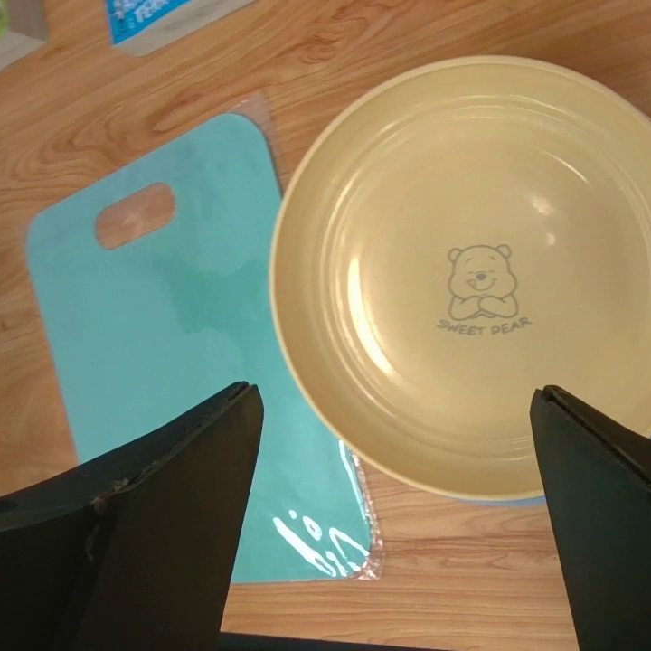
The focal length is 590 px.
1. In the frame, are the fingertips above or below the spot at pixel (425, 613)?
above
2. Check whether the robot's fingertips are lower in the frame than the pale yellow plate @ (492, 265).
yes
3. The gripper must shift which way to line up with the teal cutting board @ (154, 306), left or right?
left
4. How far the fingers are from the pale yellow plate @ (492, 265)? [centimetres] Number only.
15.9
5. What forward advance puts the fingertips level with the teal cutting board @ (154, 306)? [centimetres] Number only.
18.9
